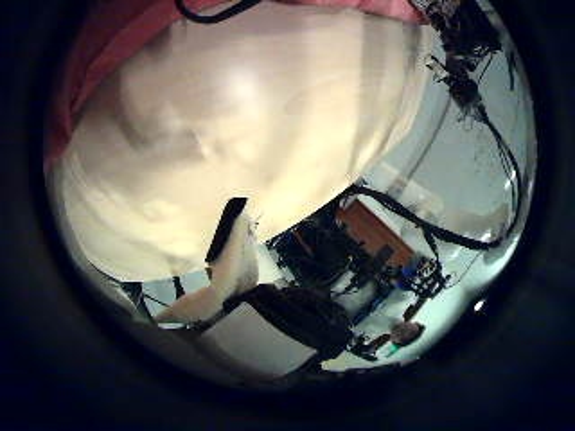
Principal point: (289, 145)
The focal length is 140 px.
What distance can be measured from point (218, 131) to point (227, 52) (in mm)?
50

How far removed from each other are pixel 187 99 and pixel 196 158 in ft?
0.138

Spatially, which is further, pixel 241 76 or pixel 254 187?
pixel 254 187

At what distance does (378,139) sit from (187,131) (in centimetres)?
33.1

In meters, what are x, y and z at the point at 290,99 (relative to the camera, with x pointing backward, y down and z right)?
(-0.103, -0.036, 0.000)

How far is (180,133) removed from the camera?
70 millimetres

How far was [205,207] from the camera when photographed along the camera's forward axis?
11.0 centimetres

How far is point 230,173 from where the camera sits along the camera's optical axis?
0.108 meters

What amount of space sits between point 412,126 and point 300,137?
117.0 centimetres

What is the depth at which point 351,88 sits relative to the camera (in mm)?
136

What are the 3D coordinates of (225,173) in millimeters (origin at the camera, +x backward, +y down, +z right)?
(-105, 23, -53)

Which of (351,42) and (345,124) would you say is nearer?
(351,42)

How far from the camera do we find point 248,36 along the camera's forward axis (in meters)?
0.064

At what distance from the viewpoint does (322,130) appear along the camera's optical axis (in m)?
0.145

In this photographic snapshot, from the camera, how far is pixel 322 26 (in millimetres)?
81

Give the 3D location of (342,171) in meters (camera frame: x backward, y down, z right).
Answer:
(-0.241, 0.048, 0.098)

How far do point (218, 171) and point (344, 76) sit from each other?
5.67 inches

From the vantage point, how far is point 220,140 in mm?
89

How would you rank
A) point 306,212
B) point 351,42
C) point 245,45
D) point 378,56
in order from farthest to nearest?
1. point 306,212
2. point 378,56
3. point 351,42
4. point 245,45

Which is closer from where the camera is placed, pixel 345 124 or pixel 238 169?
pixel 238 169

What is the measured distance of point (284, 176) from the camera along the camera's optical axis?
0.496 ft

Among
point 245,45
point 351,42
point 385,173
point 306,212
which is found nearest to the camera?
point 245,45

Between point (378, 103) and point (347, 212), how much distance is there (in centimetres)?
166.4
